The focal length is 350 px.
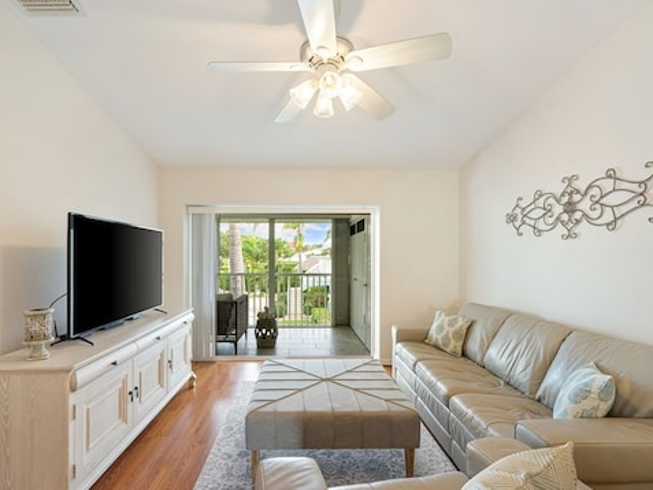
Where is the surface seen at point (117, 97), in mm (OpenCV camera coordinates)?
(-1655, -1154, 2734)

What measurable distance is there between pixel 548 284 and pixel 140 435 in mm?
3236

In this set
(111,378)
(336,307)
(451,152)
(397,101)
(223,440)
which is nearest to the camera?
(111,378)

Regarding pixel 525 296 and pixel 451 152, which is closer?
pixel 525 296

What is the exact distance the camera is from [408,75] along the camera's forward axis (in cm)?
262

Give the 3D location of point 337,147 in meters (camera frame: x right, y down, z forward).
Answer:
(0.10, -1.00, 3.66)

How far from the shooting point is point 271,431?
73.3 inches

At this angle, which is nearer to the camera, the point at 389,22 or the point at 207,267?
the point at 389,22

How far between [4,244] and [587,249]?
139 inches

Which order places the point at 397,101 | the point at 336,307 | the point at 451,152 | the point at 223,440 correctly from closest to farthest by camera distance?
the point at 223,440 < the point at 397,101 < the point at 451,152 < the point at 336,307

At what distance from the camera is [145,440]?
2.37m

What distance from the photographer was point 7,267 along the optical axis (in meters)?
1.87

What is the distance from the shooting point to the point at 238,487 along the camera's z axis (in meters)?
1.89

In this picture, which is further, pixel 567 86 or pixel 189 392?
pixel 189 392

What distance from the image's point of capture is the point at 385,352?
4.20 meters

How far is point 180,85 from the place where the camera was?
2.64 meters

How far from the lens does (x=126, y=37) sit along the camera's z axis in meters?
2.17

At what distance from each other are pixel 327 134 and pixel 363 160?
0.68 metres

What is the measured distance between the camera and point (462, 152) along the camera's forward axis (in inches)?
151

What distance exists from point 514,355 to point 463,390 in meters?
0.53

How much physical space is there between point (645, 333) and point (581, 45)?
178 centimetres

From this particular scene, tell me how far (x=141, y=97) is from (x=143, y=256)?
1.26m

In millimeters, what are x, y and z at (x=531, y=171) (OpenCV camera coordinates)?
(1675, -594, 2963)
